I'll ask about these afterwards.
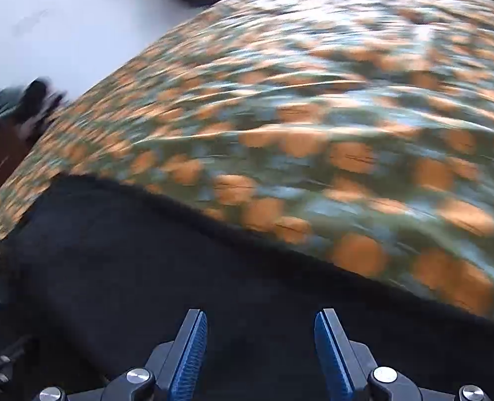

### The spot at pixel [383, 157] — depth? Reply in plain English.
Estimated at 29.7 centimetres.

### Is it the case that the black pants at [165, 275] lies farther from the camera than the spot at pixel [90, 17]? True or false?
False.

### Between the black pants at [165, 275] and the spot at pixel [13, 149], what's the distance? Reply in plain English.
It comes to 153.6 centimetres.

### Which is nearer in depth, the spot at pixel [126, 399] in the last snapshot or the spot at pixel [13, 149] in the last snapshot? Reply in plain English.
The spot at pixel [126, 399] in the last snapshot is nearer the lens.

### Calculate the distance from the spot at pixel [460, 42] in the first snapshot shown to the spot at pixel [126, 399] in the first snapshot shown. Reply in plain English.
About 75.9 centimetres apart.

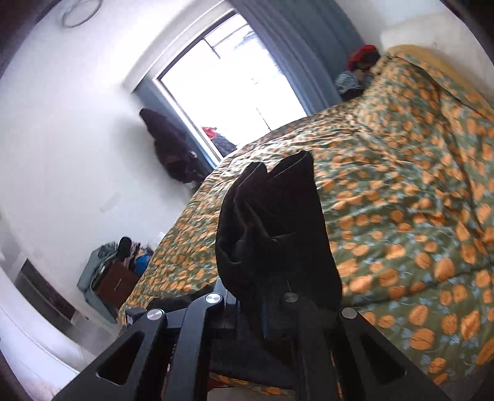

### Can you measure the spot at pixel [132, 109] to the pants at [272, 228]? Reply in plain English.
I get 339.6 centimetres.

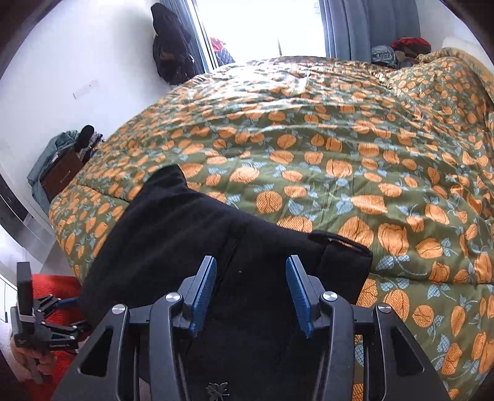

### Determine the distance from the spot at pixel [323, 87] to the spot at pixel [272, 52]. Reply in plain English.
It's about 219.7 centimetres.

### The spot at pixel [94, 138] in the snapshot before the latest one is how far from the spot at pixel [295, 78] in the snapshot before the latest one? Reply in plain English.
It comes to 267.7 centimetres.

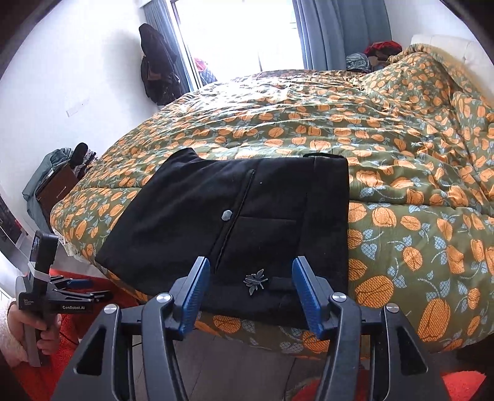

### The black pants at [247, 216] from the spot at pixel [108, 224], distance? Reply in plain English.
Just about 30.1 centimetres.

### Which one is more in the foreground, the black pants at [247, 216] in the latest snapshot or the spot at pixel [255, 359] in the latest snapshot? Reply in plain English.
Should be the black pants at [247, 216] in the latest snapshot.

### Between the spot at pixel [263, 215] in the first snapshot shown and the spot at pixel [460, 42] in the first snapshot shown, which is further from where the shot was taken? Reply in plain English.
That would be the spot at pixel [460, 42] in the first snapshot shown.

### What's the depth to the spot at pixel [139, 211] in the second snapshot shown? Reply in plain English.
That's 220.3 centimetres.

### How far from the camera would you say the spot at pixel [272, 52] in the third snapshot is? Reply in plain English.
193.0 centimetres or so.

